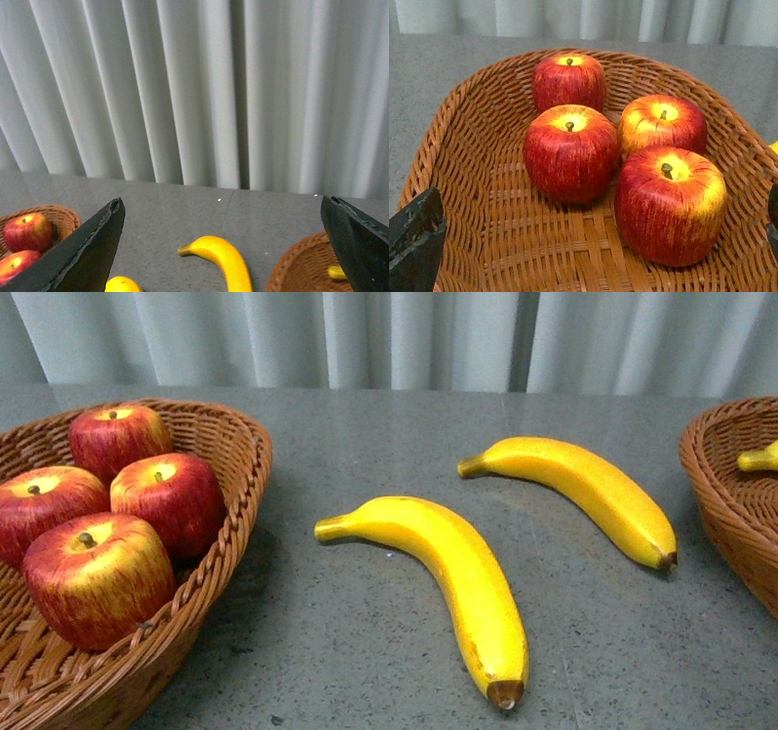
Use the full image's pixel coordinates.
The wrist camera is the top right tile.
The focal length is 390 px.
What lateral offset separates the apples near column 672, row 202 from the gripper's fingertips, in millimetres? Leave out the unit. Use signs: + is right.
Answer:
+52
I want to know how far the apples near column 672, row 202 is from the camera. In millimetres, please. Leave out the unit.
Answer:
217
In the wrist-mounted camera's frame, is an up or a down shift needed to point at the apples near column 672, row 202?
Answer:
down
